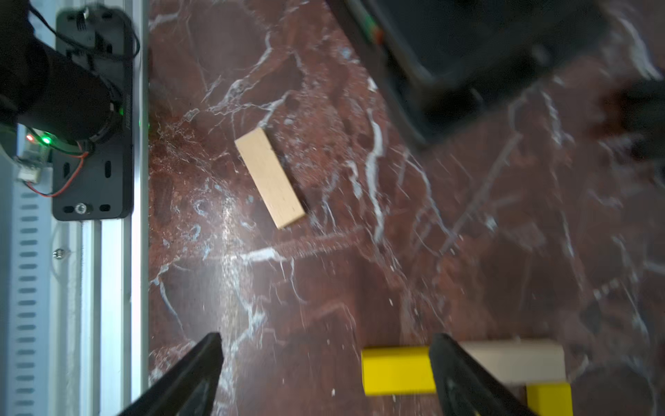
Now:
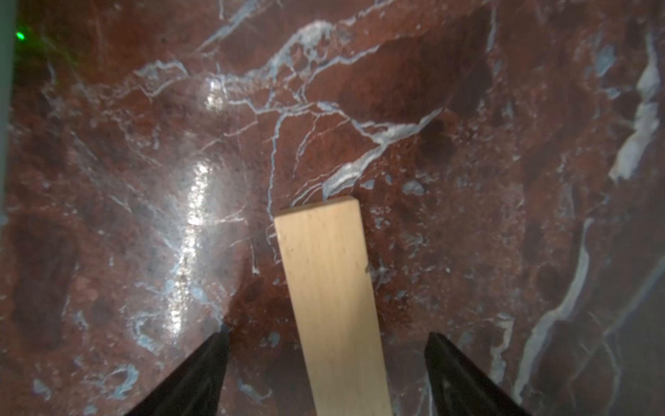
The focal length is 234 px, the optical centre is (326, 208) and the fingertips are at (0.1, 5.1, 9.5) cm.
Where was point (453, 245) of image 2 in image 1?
[313, 138]
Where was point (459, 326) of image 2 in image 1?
[329, 171]
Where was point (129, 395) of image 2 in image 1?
[198, 238]
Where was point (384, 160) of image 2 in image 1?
[273, 115]
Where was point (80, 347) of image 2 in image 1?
[177, 221]
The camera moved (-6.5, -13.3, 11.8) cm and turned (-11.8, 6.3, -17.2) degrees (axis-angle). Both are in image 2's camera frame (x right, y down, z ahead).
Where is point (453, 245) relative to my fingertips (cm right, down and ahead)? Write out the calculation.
Match in image 1: (313, 138)
Lens distortion: small, but non-square pixels can throw off triangulation
Depth by eye: about 10.0 cm
Right of the camera = (x - centre x) * depth / focal length = (453 - 326) * 10.0 / 234 = 5.4 cm
Down from the camera = (y - centre y) * depth / focal length = (245 - 208) * 10.0 / 234 = 1.6 cm
Offset = (right, down, depth) - fingertips = (5.4, 1.6, 10.0) - (0.1, 5.1, 9.5) = (5.3, -3.5, 0.5) cm
Between the fingers? no
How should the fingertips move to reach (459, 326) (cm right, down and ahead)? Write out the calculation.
Match in image 1: (329, 171)
Lens distortion: small
With the camera's turn undone = (329, 171) rotated by (11.8, -6.3, 17.2) degrees = (322, 119)
Disparity in y = 119 - 326 = -207 px
Pixels from centre = 119 - 208 = -89 px
Depth = (focal length * move down - pixels from centre * move ahead) / disparity = (234 * (-13.3) - (-89) * 11.8) / (-207) = (-3112.2 - (-1050.2)) / (-207) = -2062 / (-207) = 10.0 cm
Right of the camera: about 5.7 cm
Down from the camera: about 4.7 cm
Offset = (right, down, depth) - fingertips = (5.7, 4.7, 10.0) - (0.1, 5.1, 9.5) = (5.6, -0.4, 0.5) cm
Between the fingers? no
